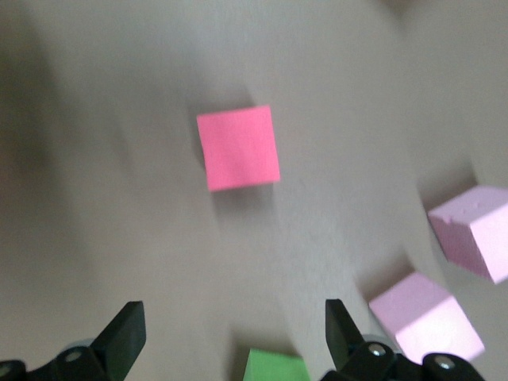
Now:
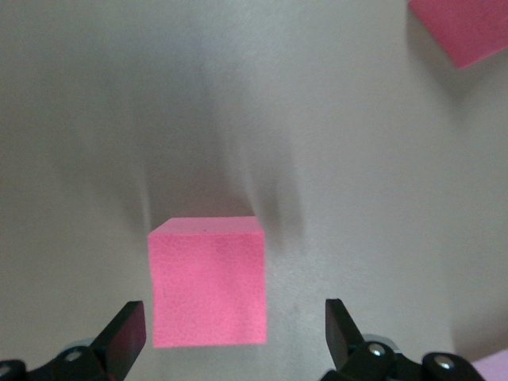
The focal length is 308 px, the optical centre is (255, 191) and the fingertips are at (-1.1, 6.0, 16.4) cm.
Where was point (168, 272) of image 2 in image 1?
[213, 141]
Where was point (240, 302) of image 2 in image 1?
[259, 153]
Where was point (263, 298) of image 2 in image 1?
[274, 149]
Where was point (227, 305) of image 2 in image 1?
[251, 157]
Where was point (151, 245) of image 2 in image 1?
[199, 124]
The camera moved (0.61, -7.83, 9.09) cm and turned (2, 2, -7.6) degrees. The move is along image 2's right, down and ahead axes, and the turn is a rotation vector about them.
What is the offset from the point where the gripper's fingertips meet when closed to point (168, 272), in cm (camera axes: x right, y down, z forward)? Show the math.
Same point in image 1: (213, 141)
Lens distortion: small
With the camera's turn undone = (213, 141) rotated by (-2, -2, 7.6) degrees = (209, 146)
Disparity in y = 146 − 272 = -126 px
Pixels from centre = 146 − 191 = -45 px
Depth = (focal length × move down − pixels from centre × move ahead) ÷ disparity = (308 × (-7.83) − (-45) × 9.09) ÷ (-126) = (-2411.64 − (-409.05)) ÷ (-126) = -2002.59 ÷ (-126) = 15.9 cm
Right of the camera = (x − centre x) × depth ÷ focal length = (168 − 255) × 15.9 ÷ 308 = -4.5 cm
Down from the camera = (y − centre y) × depth ÷ focal length = (272 − 191) × 15.9 ÷ 308 = 4.2 cm
From the fingertips = (right, down, depth) − fingertips = (-4.5, 4.2, 15.9) − (-1.1, 6.0, 16.4) = (-3.4, -1.8, -0.5) cm
If I closed now, would that point be between the fingertips? no
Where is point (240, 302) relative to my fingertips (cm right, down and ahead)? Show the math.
Same point in image 1: (259, 153)
Lens distortion: small
With the camera's turn undone = (259, 153) rotated by (-2, -2, 7.6) degrees = (253, 164)
Disparity in y = 164 − 302 = -138 px
Pixels from centre = 164 − 191 = -27 px
Depth = (focal length × move down − pixels from centre × move ahead) ÷ disparity = (308 × (-7.83) − (-27) × 9.09) ÷ (-138) = (-2411.64 − (-245.43)) ÷ (-138) = -2166.21 ÷ (-138) = 15.7 cm
Right of the camera = (x − centre x) × depth ÷ focal length = (240 − 255) × 15.7 ÷ 308 = -0.8 cm
Down from the camera = (y − centre y) × depth ÷ focal length = (302 − 191) × 15.7 ÷ 308 = 5.7 cm
From the fingertips = (right, down, depth) − fingertips = (-0.8, 5.7, 15.7) − (-1.1, 6.0, 16.4) = (0.3, -0.3, -0.7) cm
If I closed now, would that point be between the fingertips? yes
